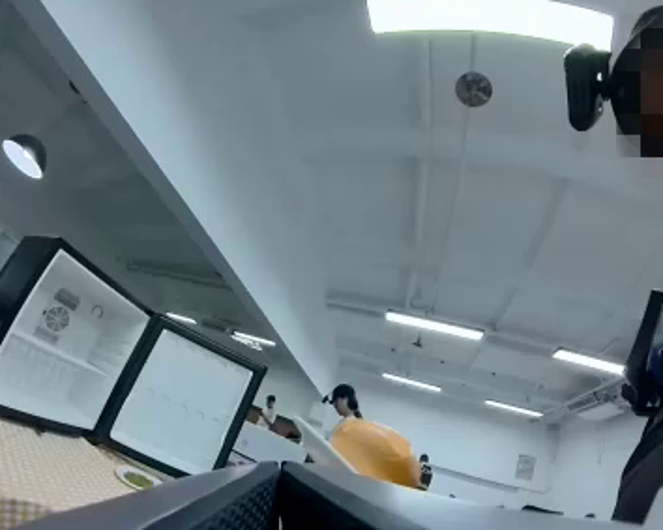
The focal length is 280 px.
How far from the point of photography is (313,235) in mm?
3918

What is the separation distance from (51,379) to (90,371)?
143 mm

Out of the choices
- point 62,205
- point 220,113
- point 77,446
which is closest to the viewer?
point 77,446

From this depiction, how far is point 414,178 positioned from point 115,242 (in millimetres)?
4942

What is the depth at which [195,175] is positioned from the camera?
186.9cm

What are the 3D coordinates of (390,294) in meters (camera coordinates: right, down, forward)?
(0.946, 0.462, 4.555)

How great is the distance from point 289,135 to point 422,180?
1438 millimetres

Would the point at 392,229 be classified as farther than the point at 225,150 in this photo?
Yes

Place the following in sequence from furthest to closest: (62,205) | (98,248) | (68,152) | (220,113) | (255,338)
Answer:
(255,338) → (98,248) → (62,205) → (68,152) → (220,113)

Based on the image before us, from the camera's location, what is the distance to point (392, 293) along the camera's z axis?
177.13 inches

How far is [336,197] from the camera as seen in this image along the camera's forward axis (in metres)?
3.43

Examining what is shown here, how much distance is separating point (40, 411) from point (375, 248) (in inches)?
147.78

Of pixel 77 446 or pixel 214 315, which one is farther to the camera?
pixel 214 315

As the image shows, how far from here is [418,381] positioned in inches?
227.22

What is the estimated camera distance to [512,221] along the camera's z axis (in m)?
3.00

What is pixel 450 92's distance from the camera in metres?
2.26

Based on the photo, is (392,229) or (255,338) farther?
(255,338)

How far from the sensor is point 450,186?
294.6 cm

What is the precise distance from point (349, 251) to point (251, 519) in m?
4.02

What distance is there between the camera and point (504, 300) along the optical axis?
390.1cm

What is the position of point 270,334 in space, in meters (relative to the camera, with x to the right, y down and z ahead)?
(-0.776, 0.890, 3.511)

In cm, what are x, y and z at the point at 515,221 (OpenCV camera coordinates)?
(201.2, -52.0, 298.3)

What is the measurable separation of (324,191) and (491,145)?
5.915 ft
